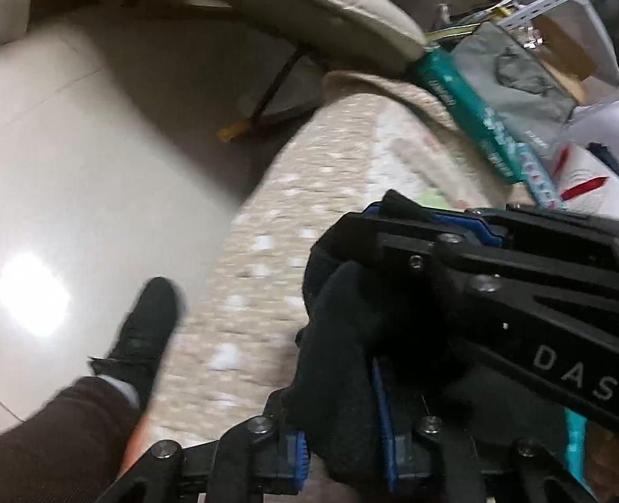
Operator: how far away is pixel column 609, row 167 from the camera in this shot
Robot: Roughly 52 centimeters.
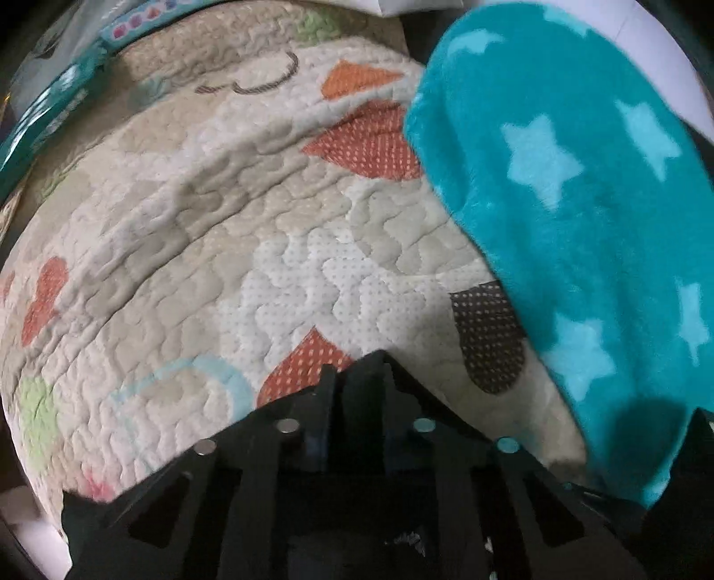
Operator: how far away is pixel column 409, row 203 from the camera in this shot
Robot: Roughly 17 centimeters.
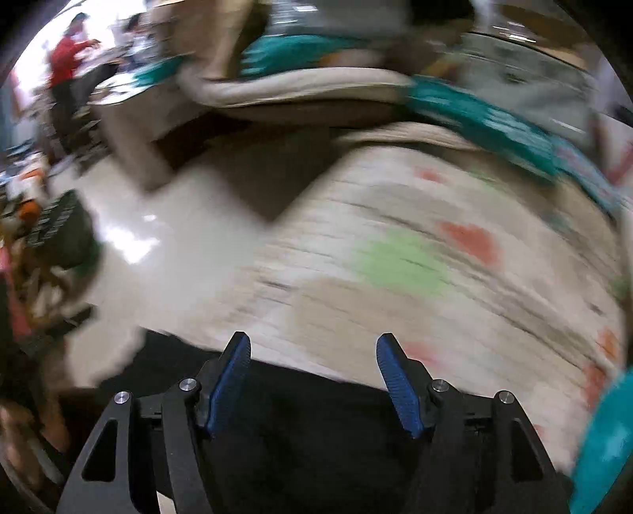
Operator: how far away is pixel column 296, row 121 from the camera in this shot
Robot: Roughly 44 centimeters.
